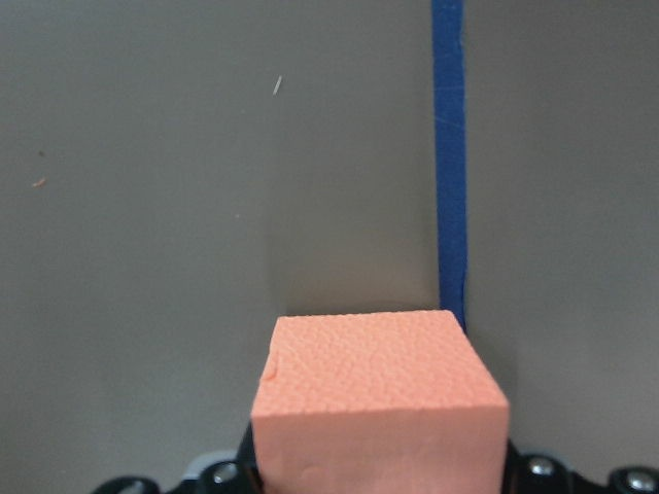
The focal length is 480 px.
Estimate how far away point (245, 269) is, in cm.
16.7
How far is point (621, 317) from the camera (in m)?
0.164
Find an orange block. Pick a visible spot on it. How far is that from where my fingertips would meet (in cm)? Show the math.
Where the fingertips would meet: at (367, 420), depth: about 16.0 cm
Orange block: at (376, 403), depth: about 11.0 cm
Forward = object depth - fingertip depth = 11.0 - 16.0 = -5.0 cm
Right of the fingertips: about -0.2 cm
Down from the fingertips: about -2.2 cm
Straight-line distance = sqrt(forward^2 + right^2 + down^2) = sqrt((-5.0)^2 + (-0.2)^2 + (-2.2)^2) = 5.5 cm
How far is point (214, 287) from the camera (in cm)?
16.8
